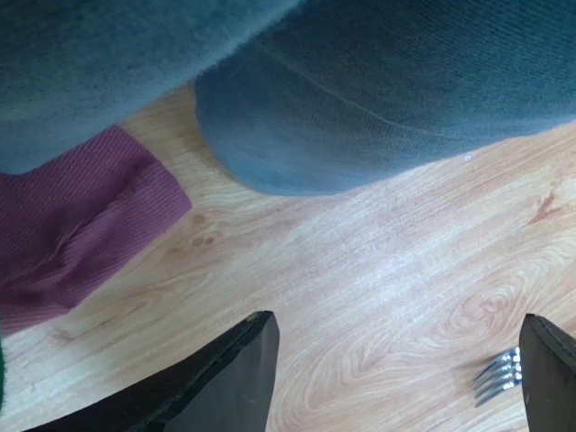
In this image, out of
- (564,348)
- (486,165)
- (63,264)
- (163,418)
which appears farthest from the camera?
(486,165)

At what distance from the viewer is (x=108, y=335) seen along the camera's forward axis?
28.9cm

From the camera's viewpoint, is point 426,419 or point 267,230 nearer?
point 267,230

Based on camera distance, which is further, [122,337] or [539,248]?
[539,248]

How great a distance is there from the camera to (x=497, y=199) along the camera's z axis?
325 millimetres

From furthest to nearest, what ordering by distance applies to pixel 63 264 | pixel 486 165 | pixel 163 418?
1. pixel 486 165
2. pixel 63 264
3. pixel 163 418

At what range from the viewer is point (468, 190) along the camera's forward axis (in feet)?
1.054

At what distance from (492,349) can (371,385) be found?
7.7cm

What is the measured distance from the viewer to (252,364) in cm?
12.4

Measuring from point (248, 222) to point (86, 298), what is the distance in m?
0.079

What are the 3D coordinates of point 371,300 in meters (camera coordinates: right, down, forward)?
(0.045, 0.045, 0.314)

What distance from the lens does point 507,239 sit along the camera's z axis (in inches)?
12.93

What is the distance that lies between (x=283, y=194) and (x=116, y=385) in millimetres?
118

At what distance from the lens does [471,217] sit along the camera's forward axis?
12.72 inches

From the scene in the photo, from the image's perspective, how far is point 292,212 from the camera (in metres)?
0.302

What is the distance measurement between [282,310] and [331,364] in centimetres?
4.0

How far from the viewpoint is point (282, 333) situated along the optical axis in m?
0.305

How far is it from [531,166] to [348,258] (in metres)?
0.121

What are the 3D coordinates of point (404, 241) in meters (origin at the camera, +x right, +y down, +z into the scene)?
(0.063, 0.014, 0.315)

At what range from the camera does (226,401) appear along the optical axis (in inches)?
4.21

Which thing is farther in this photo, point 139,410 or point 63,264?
point 63,264

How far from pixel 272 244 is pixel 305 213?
0.074ft

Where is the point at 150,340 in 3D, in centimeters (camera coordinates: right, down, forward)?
(-6.3, 5.9, 29.2)
